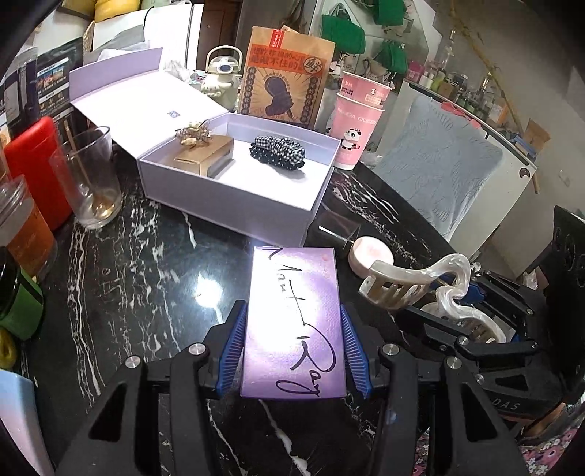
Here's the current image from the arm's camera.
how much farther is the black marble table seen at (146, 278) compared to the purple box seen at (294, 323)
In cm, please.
About 7.5 cm
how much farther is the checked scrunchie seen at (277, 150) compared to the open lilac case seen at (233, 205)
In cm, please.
About 9.0 cm
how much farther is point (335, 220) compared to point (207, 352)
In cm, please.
About 16.0 cm
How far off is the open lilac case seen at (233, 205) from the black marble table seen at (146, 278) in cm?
About 11.6 cm
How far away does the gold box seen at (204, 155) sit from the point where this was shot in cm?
About 26.6 cm
